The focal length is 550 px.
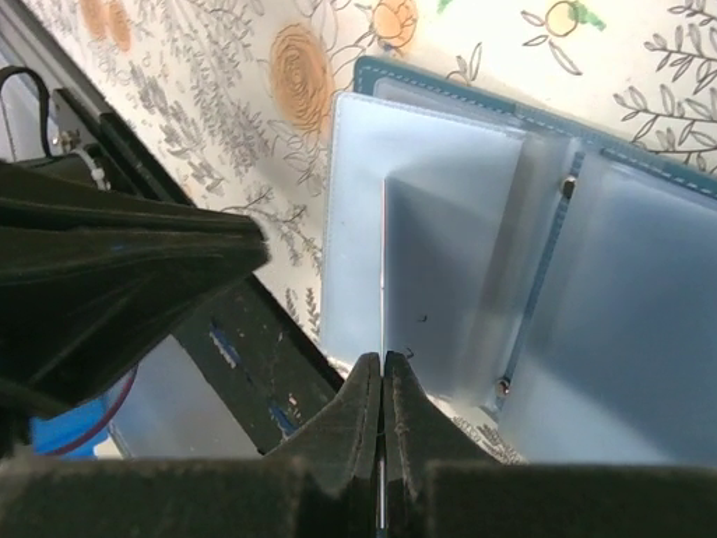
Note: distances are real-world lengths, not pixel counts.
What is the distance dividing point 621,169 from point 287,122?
0.481 ft

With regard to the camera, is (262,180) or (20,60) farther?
(20,60)

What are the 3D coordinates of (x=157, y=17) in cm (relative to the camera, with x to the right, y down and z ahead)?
(-10.3, -12.9, 29.2)

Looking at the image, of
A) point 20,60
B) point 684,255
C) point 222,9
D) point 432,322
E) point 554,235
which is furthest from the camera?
point 20,60

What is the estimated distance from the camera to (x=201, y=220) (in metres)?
0.174

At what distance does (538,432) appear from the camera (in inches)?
6.53

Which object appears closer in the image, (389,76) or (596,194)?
(596,194)

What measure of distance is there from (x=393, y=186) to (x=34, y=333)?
111 mm

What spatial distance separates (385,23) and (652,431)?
0.468 ft

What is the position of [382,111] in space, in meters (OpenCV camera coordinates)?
(0.007, -0.044, 0.156)

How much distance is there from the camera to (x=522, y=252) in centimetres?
15.1

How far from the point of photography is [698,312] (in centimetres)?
11.7

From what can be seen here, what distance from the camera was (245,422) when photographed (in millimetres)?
377

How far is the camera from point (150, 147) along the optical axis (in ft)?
1.159

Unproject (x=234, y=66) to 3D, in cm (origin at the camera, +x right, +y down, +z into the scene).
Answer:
(-5.5, -9.0, 25.1)

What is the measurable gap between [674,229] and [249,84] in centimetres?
18.8

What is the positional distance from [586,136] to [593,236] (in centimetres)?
2.5

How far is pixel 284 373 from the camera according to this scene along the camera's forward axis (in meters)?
0.313

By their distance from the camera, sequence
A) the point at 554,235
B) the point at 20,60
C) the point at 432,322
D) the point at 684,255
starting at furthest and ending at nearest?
the point at 20,60
the point at 432,322
the point at 554,235
the point at 684,255

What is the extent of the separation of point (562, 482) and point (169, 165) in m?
0.341

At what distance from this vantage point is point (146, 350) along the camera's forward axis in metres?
0.183

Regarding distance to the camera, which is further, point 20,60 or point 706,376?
point 20,60

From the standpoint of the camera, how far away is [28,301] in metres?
0.151
